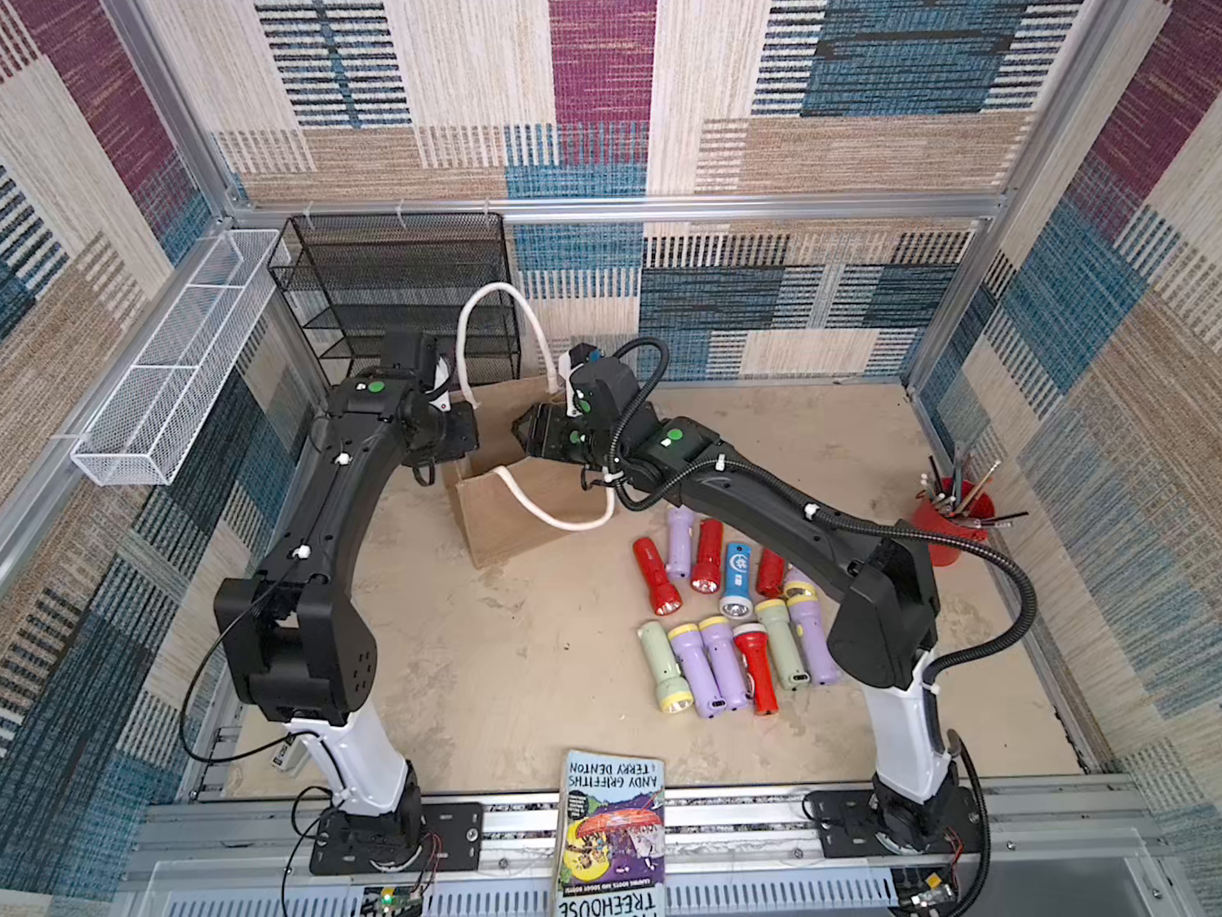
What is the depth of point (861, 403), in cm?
119.8
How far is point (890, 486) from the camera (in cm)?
108.8
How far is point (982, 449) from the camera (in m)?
1.068
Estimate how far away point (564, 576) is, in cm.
97.9
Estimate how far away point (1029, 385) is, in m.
0.948
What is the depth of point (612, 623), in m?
0.917
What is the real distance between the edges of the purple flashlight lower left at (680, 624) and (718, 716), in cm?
12.8
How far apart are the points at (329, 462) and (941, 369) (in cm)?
111.6
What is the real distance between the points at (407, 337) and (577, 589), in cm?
48.1
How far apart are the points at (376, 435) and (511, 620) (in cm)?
45.9
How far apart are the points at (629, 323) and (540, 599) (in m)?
0.530
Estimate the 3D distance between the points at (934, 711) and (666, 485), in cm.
32.4
